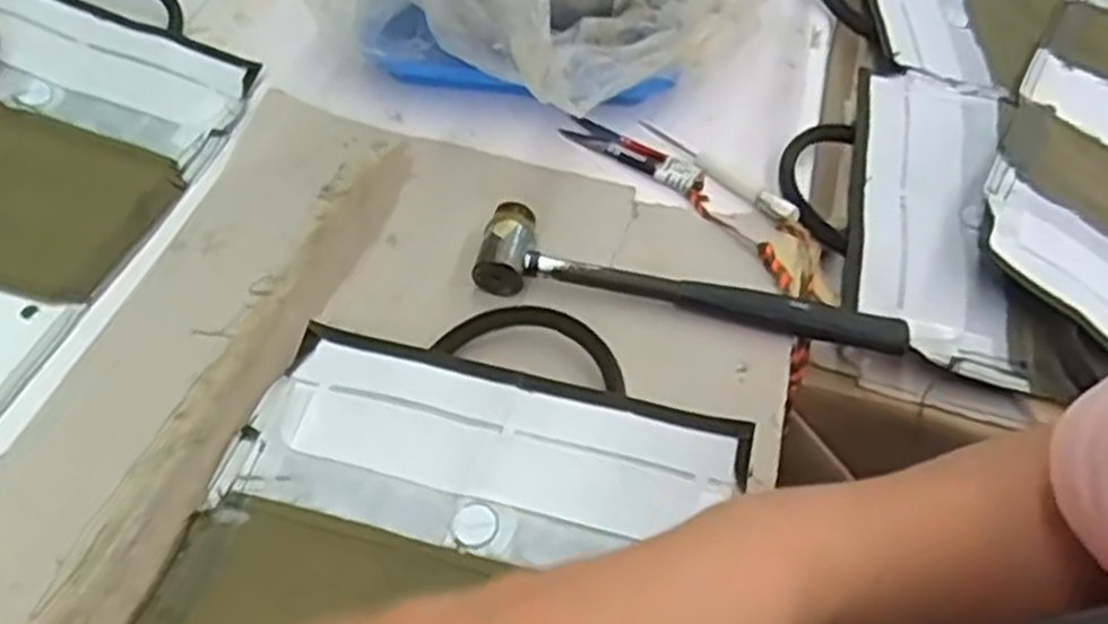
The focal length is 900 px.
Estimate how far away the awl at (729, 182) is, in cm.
57.8
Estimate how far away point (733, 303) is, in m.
0.493
